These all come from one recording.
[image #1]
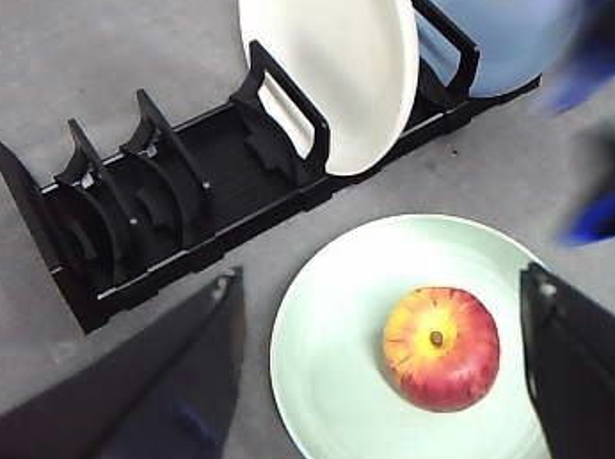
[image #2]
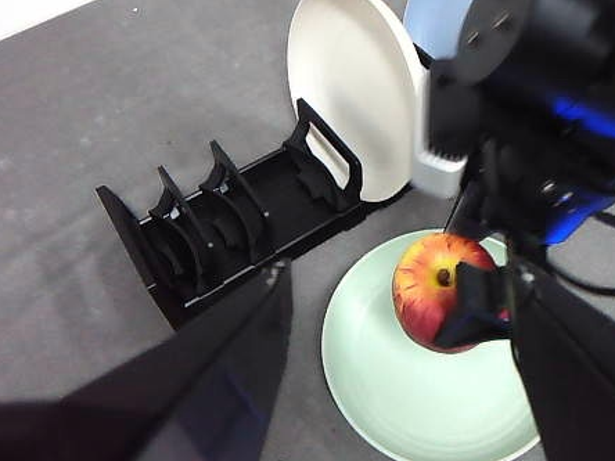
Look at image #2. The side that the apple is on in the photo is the right.
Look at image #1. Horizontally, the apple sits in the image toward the right.
